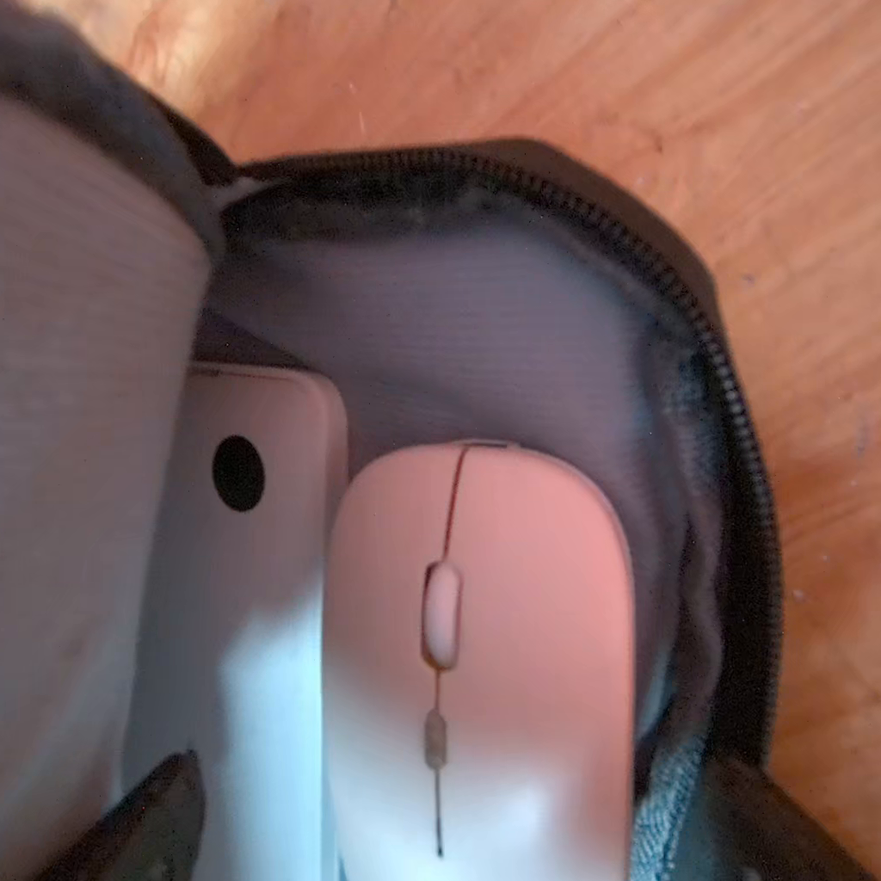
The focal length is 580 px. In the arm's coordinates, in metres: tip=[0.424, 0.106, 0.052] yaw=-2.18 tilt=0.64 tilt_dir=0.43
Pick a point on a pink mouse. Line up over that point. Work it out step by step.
Pink mouse: at (477, 631)
Spot straight below the gripper: (495, 756)
Error right in the picture ≈ -0.006 m
Error up in the picture ≈ 0.019 m
Picture right, in the arm's axes = (cos(yaw), sin(yaw)) = (cos(-2.18), sin(-2.18)) = (-0.572, -0.820)
Picture up, in the arm's axes = (-sin(yaw), cos(yaw)) = (0.820, -0.572)
Move = error right · picture right + error up · picture up = -0.006 · (-0.572, -0.820) + 0.019 · (0.820, -0.572) = (0.019, -0.006) m
Goal = tip + move = (0.424, 0.106) + (0.019, -0.006) = (0.443, 0.100) m
Length of the move = √(0.019² + (-0.006)²) = 0.01992 m
Lined up already (within 0.02 m)? 0.01992 < 0.02, so yes
